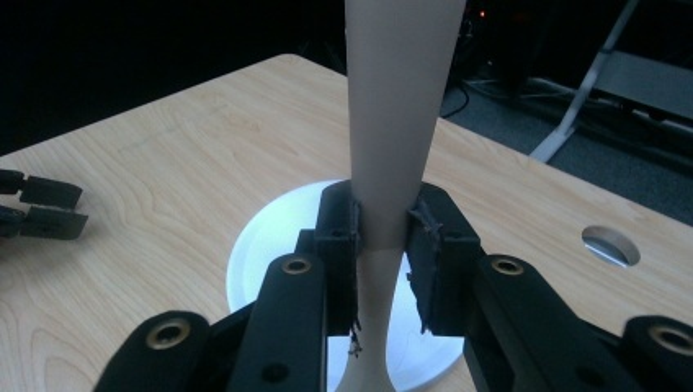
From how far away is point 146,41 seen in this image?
3.814 ft

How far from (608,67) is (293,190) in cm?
148.8

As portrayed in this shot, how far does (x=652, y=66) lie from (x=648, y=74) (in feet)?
0.096

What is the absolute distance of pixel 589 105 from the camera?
179.7 cm

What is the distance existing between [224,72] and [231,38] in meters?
0.136

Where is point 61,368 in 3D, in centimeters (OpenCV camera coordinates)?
(-19.3, 11.8, 24.0)

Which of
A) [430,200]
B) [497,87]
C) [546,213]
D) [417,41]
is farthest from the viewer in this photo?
[497,87]

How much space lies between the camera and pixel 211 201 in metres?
0.363

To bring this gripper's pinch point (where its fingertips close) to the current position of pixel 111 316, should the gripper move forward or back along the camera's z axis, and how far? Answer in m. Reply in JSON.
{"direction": "forward", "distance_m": 0.156}

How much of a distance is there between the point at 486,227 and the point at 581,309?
103mm

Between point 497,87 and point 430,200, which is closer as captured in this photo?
point 430,200

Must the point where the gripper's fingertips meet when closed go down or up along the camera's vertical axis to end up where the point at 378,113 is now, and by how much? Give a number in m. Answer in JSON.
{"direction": "up", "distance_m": 0.023}

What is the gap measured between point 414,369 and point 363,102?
0.726 ft

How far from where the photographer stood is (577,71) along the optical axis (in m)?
1.774

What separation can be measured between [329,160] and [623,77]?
1.440 meters

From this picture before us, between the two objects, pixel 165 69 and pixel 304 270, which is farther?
pixel 165 69

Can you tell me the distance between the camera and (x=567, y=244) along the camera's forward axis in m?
0.341

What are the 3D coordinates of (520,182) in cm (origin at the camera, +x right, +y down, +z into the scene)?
(20.0, -1.5, 40.5)

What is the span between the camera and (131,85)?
1201mm

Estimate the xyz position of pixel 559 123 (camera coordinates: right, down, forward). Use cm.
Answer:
(100.8, -34.1, 166.4)

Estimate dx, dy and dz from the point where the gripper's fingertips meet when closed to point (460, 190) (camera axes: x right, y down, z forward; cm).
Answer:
(11.7, -1.2, 27.9)

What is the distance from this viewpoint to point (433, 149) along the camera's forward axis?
17.56 inches

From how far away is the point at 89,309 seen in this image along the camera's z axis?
27.2 cm

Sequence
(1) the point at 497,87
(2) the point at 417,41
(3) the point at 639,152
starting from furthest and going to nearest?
(1) the point at 497,87, (3) the point at 639,152, (2) the point at 417,41

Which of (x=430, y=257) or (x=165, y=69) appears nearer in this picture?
(x=430, y=257)

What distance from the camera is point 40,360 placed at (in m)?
0.243

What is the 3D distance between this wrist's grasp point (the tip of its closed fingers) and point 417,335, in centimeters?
17.9
